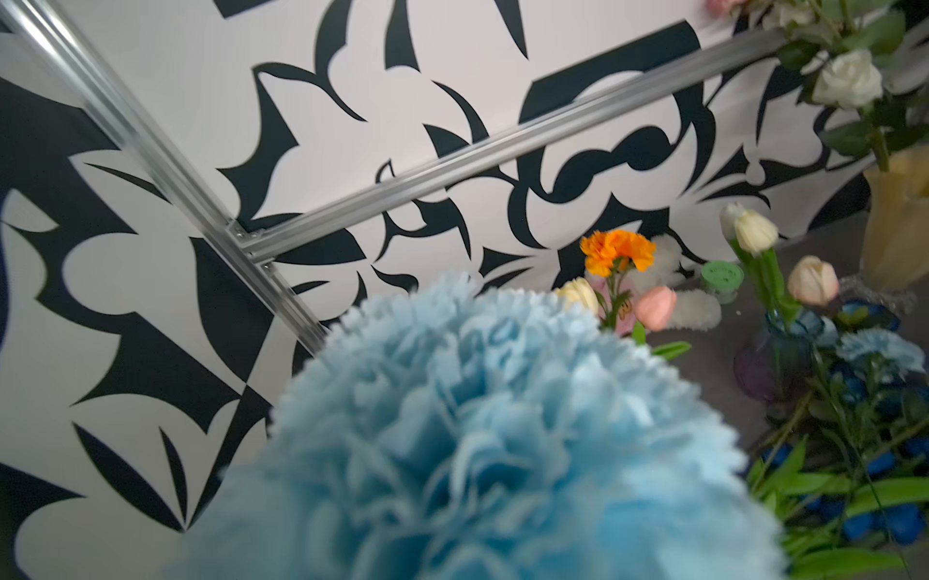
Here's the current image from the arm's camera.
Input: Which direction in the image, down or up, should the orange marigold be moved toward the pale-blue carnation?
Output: down
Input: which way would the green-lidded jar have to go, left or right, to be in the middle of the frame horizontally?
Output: left
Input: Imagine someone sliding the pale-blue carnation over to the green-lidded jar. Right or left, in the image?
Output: right
